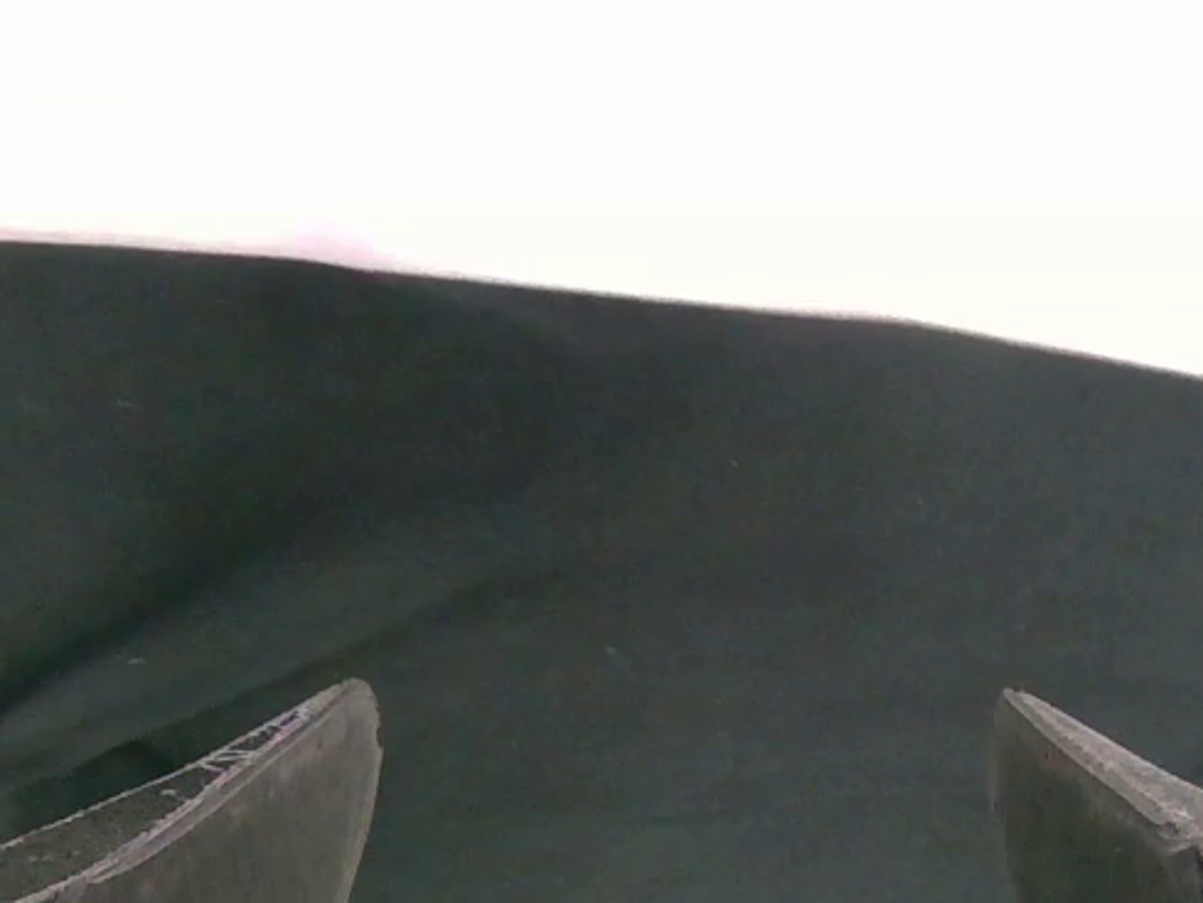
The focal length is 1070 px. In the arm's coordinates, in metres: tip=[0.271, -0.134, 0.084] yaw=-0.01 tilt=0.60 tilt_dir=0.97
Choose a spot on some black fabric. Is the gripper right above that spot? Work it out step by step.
Black fabric: at (65, 495)
Where the gripper would land: (546, 538)
Error right in the image ≈ -0.082 m
Error up in the image ≈ 0.018 m
Image right, in the arm's axes = (cos(yaw), sin(yaw)) = (cos(-0.01), sin(-0.01)) = (1.000, -0.010)
Image up, in the arm's axes = (-sin(yaw), cos(yaw)) = (0.010, 1.000)
Move = error right × image right + error up × image up = -0.082 × (1.000, -0.010) + 0.018 × (0.010, 1.000) = (-0.082, 0.019) m
New position = tip + move = (0.271, -0.134) + (-0.082, 0.019) = (0.189, -0.115) m
Length of the move = √((-0.082)² + 0.019²) = 0.084 m
Lined up (within 0.02 m)? 0.084 ≥ 0.02, so no
